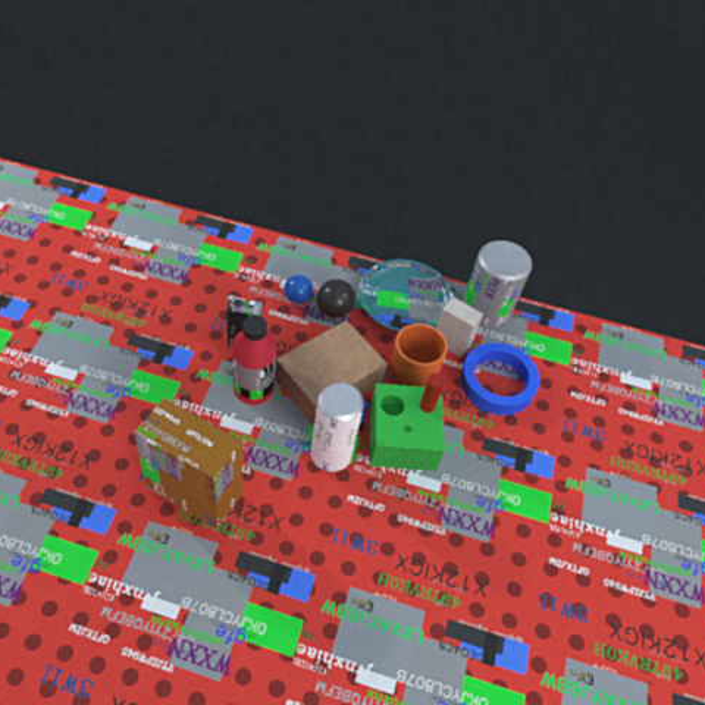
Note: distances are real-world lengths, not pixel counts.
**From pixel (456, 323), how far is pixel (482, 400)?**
About 11.0 cm

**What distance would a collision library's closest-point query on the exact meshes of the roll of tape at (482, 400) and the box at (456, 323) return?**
About 0.9 cm

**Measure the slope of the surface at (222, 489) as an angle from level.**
About 90 deg

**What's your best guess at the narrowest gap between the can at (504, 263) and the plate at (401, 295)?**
About 1.6 cm

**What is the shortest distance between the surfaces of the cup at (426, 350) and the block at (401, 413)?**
About 3.0 cm

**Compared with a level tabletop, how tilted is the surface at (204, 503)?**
About 90 deg

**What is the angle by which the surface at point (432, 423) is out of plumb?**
About 90 deg

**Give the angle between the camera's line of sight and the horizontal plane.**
About 54 deg

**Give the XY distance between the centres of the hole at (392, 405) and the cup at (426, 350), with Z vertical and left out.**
About 10.5 cm

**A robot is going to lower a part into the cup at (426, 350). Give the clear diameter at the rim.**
About 6.2 cm

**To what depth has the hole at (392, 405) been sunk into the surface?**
About 2.0 cm

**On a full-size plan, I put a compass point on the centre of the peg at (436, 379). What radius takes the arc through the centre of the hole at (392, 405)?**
About 4.5 cm

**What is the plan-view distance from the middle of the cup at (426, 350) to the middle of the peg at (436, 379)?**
About 9.4 cm

